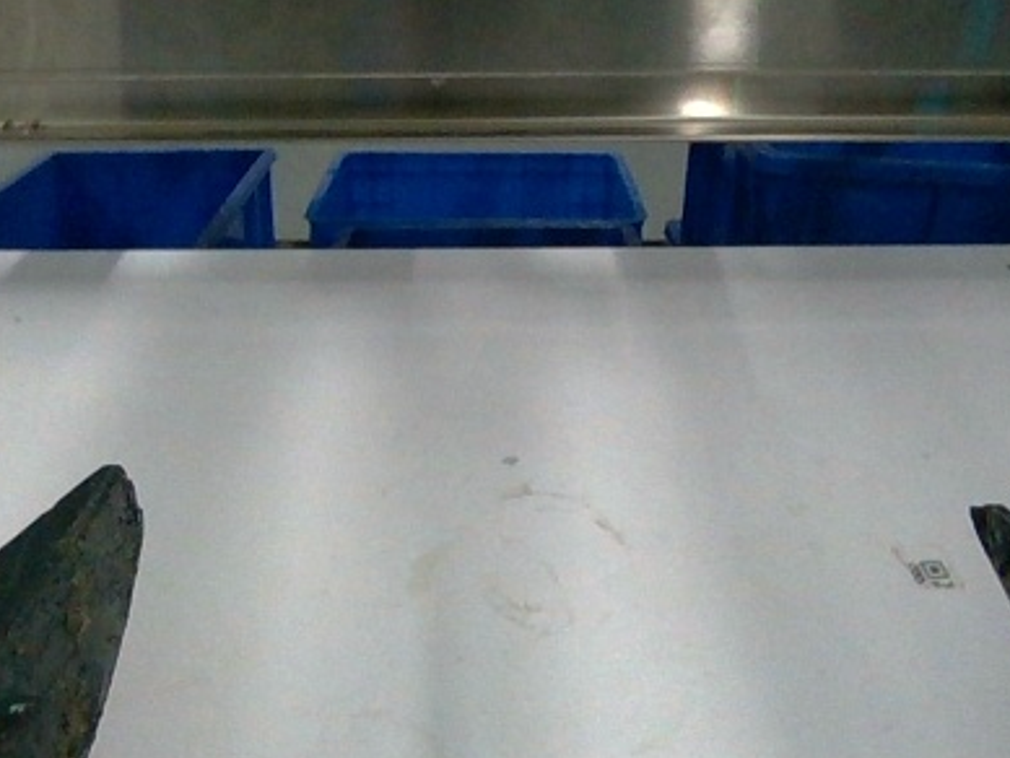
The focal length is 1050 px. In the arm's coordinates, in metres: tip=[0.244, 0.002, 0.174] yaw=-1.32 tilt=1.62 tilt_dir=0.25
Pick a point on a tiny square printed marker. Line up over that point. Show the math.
Tiny square printed marker: pixel (925, 567)
Where the gripper would land: below the picture
Gap right in the picture ~ 0.145 m
Gap up in the picture ~ 0.201 m
Picture right, in the arm's axes = (cos(yaw), sin(yaw)) = (cos(-1.32), sin(-1.32)) = (0.248, -0.969)
Picture up, in the arm's axes = (-sin(yaw), cos(yaw)) = (0.969, 0.248)
Move = gap right * picture right + gap up * picture up = 0.145 * (0.248, -0.969) + 0.201 * (0.969, 0.248) = (0.231, -0.091) m
Goal = tip + move = (0.244, 0.002) + (0.231, -0.091) = (0.475, -0.089) m
Distance to move = sqrt(0.231**2 + (-0.091)**2) = 0.248 m
Lined up before moving (within 0.02 m)? 0.248 >= 0.02, so no
